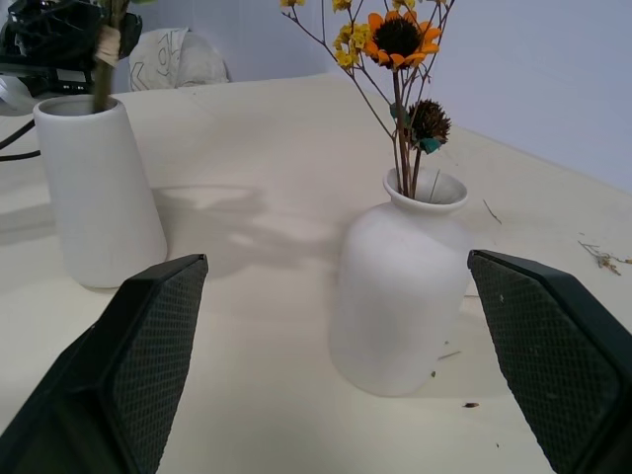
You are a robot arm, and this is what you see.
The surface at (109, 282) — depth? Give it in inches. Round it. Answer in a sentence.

The z-distance from the camera to the surface at (109, 282) is 12 in.

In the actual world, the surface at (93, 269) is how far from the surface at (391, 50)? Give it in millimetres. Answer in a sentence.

The distance from the surface at (93, 269) to the surface at (391, 50) is 268 mm.

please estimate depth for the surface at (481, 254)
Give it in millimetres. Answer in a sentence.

Relative to the camera, the surface at (481, 254) sits at a depth of 101 mm.

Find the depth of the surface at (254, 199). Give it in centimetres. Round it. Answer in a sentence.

The range from the camera to the surface at (254, 199) is 45 cm.

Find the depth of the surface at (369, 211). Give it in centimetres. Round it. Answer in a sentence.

From where the picture was taken, the surface at (369, 211) is about 24 cm away.

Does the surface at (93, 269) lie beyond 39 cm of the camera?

No.

